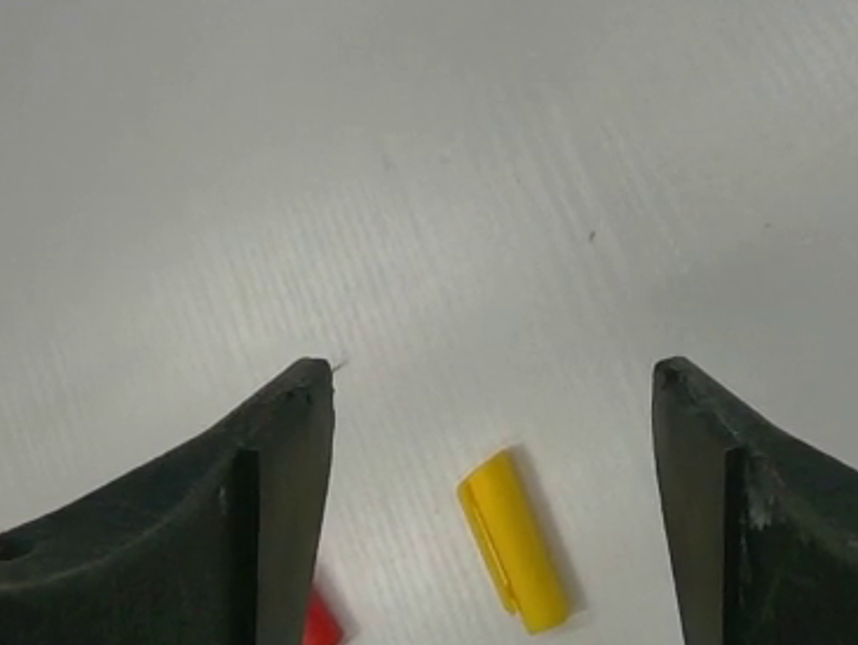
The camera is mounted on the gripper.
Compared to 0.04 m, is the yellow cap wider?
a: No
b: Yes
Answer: a
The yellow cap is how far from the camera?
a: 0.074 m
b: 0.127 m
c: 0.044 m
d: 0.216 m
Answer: d
